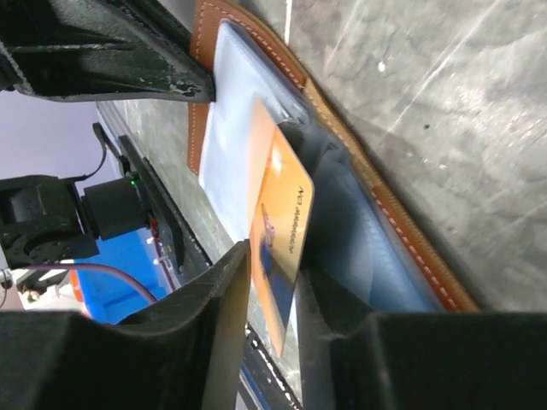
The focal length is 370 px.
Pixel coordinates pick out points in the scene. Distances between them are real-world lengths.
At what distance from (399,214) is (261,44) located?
0.251ft

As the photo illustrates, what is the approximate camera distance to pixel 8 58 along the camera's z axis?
152mm

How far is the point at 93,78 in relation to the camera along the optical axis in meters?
0.167

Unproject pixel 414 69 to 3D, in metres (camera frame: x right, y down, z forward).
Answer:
(0.033, -0.032, 0.085)

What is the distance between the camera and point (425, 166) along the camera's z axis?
9.1 centimetres

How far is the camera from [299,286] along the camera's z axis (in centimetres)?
10.9

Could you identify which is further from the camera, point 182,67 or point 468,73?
point 182,67

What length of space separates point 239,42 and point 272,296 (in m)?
0.093

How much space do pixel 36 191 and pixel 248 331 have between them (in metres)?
0.257

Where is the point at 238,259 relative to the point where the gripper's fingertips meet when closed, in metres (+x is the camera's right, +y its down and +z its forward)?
(-0.011, 0.000, -0.027)

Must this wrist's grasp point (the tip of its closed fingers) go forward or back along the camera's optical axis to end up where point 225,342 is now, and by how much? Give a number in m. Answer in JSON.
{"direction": "back", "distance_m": 0.052}

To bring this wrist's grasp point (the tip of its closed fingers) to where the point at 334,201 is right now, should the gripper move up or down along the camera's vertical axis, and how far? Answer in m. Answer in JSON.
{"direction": "up", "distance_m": 0.019}

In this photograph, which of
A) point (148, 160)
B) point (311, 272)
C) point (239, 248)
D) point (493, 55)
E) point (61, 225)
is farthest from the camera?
point (148, 160)

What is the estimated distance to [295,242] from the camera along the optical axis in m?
0.115

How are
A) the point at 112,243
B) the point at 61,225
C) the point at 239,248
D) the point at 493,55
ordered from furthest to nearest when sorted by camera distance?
the point at 112,243, the point at 61,225, the point at 239,248, the point at 493,55

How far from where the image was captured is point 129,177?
0.428 m

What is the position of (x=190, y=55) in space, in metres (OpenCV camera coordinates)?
(-0.035, -0.062, 0.155)

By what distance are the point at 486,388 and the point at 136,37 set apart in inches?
6.27

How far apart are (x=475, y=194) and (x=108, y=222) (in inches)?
15.36

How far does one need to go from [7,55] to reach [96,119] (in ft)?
1.816

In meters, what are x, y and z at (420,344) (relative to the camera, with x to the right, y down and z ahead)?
(0.013, 0.012, 0.031)

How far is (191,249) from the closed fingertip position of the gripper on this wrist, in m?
0.214

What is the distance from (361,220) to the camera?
103mm

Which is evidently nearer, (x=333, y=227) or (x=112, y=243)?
(x=333, y=227)

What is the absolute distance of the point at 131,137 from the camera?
45.7 centimetres

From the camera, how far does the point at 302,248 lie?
112 millimetres

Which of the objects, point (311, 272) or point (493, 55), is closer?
point (493, 55)
